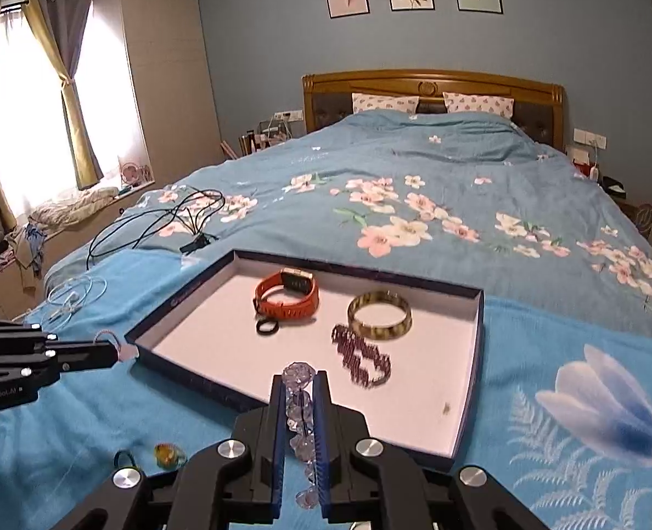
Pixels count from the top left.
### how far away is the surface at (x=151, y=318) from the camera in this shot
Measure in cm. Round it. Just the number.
31

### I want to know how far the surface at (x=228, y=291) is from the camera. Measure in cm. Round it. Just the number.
39

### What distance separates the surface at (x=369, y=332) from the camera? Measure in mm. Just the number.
299

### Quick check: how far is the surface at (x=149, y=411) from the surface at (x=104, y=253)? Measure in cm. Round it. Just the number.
76

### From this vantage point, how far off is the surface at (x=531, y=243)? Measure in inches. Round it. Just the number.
25

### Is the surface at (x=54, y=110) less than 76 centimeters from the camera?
No.

